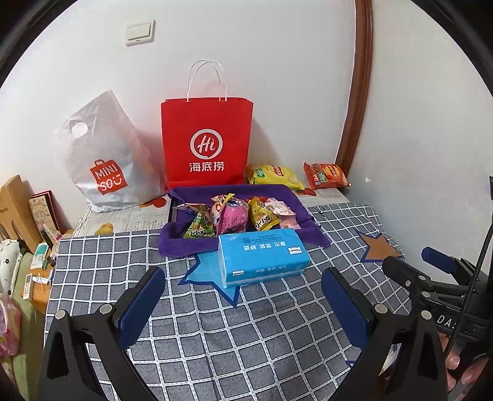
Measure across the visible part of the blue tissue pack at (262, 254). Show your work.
Physical size ≈ 9.1 cm
Opposite edges: (259, 231), (267, 279)
Apparent size = √((267 - 259)² + (279 - 231)²) = 49 px
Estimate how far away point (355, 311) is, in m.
0.07
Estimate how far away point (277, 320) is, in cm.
27.6
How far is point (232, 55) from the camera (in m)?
0.42
